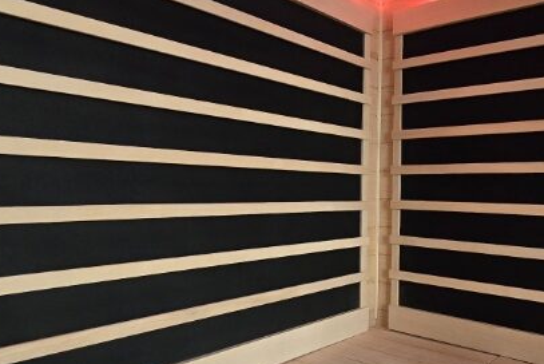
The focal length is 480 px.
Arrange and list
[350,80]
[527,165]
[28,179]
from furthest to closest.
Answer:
[350,80] > [527,165] > [28,179]

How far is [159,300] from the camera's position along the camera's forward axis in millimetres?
1411

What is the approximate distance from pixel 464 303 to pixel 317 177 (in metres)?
0.80

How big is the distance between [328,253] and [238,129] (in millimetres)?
698

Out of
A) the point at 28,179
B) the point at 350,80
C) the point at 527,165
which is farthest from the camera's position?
the point at 350,80

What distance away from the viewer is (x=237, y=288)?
1613 millimetres

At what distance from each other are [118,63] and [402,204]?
1.33m

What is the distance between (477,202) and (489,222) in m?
0.09

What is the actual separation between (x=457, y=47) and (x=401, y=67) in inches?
10.0

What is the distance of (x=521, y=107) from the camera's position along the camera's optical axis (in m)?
1.77

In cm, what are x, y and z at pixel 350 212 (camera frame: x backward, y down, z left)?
(-210, 13, -35)

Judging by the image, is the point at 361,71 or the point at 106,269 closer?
the point at 106,269

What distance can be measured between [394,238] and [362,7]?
104 cm

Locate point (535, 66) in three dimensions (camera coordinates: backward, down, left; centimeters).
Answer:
(-174, -43, -99)

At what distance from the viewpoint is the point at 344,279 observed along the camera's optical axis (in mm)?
2037

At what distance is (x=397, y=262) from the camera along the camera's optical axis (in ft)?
6.96

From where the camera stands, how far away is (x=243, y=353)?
63.0 inches

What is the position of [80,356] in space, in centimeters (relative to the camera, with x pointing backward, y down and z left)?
(-125, 45, 49)

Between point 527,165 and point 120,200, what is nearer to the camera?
point 120,200

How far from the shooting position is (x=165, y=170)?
4.68 ft

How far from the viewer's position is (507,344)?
5.80 ft

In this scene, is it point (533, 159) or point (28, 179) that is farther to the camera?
point (533, 159)

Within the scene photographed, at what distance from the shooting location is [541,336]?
169 centimetres
